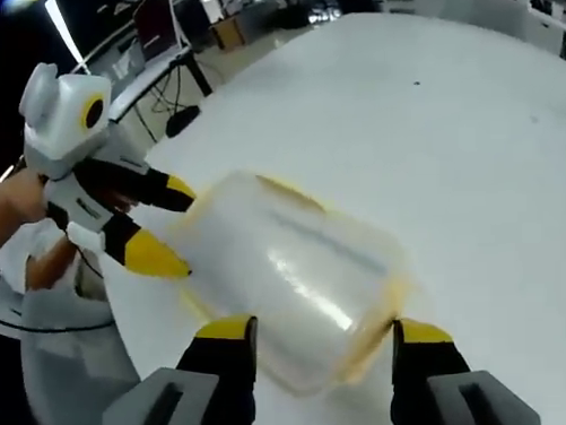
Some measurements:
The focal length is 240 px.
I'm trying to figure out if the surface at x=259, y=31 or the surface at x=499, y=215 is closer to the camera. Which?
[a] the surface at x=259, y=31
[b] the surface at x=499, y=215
[b]
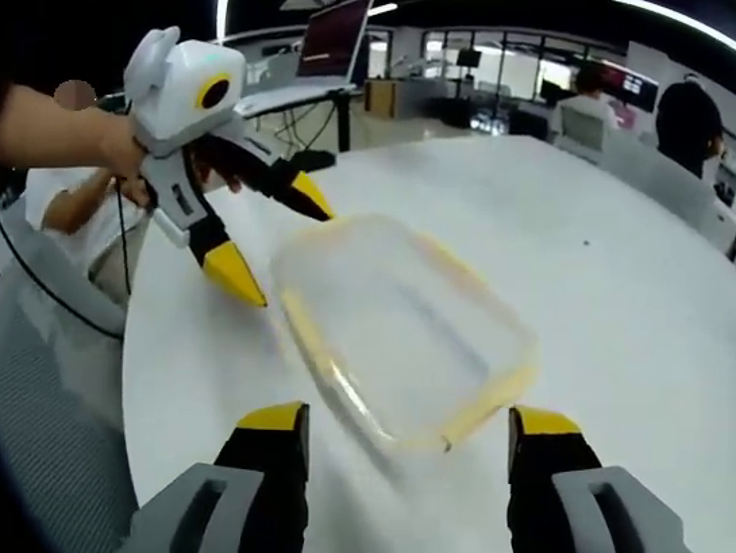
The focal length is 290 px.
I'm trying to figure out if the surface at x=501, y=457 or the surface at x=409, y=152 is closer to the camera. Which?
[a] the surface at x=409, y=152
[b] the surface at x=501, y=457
[b]
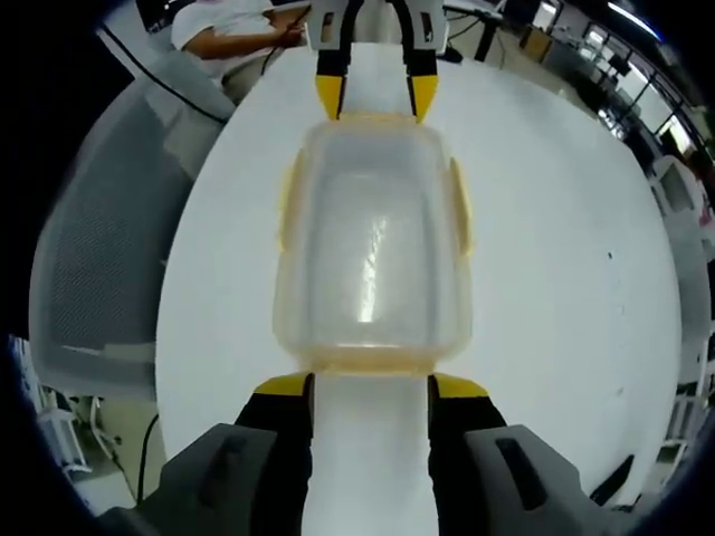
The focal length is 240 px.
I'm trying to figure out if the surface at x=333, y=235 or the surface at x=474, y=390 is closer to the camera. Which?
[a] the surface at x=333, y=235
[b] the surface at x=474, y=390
[b]
